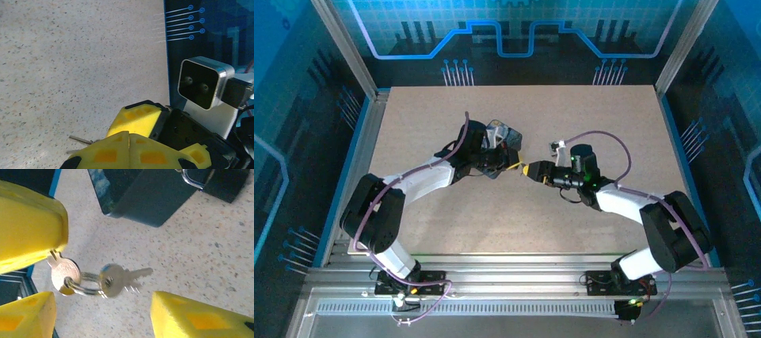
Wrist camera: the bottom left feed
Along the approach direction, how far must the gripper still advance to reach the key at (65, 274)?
Approx. 12mm
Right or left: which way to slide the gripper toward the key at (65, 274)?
Left
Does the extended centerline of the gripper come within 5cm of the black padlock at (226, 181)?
Nope
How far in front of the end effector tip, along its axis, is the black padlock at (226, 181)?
Approx. 100mm
